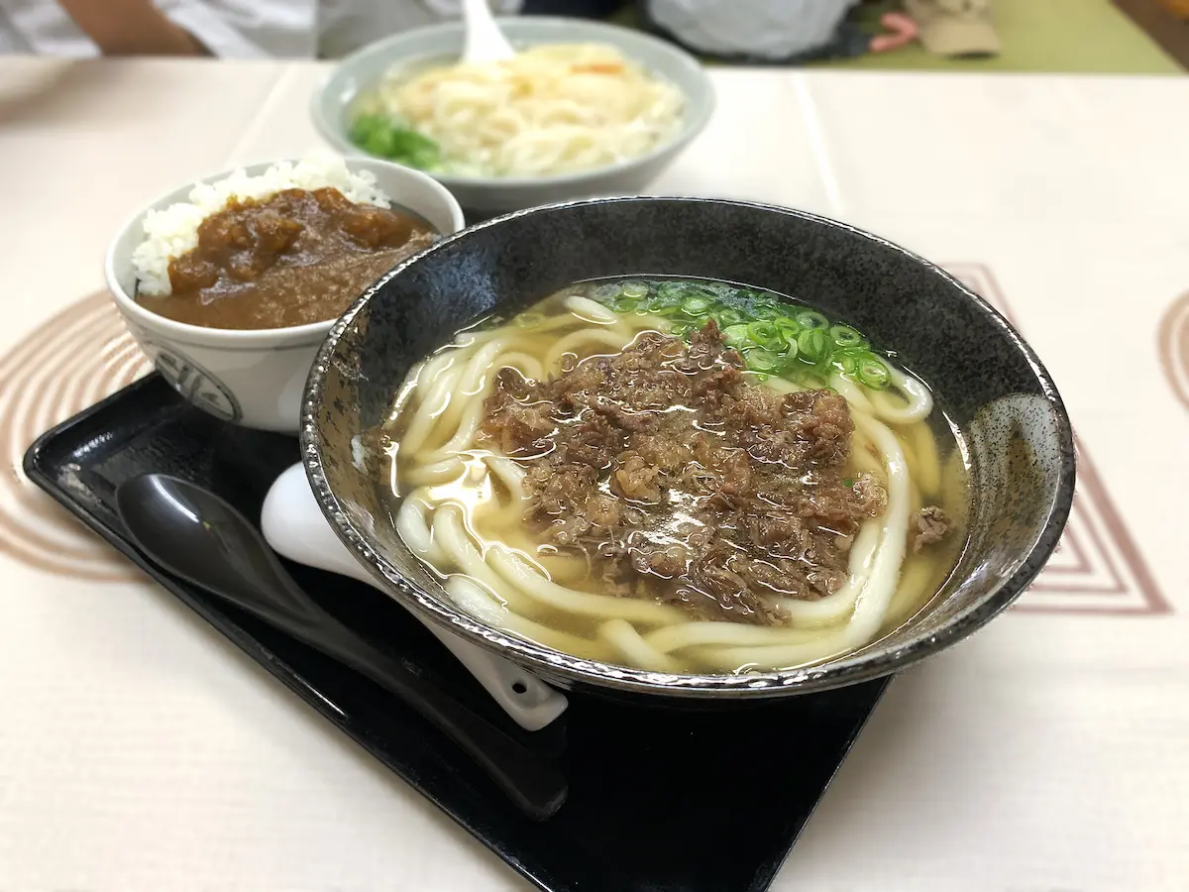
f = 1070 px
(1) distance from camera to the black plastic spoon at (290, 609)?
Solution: 11.7 in
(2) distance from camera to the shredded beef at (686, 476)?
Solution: 12.2 in
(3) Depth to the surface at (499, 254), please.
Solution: 13.6 in
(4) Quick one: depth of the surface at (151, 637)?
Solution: 12.2 in
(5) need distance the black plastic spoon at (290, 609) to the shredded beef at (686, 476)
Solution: 4.6 in
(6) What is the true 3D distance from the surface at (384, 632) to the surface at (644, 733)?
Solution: 3.1 in
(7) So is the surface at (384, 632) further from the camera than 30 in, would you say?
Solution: No
